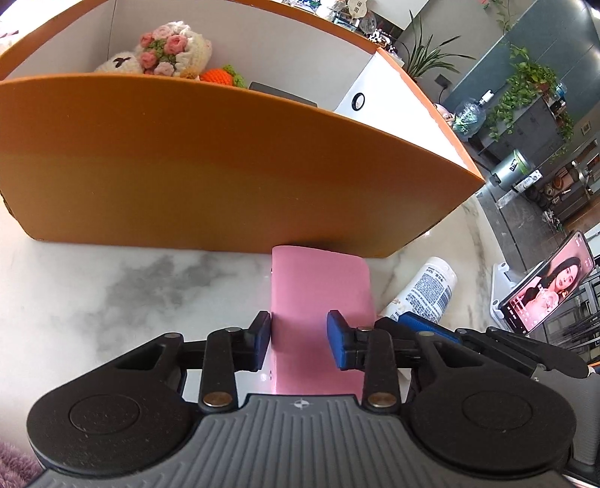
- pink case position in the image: 319,300
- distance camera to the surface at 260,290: 7 inches
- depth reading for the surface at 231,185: 5 inches
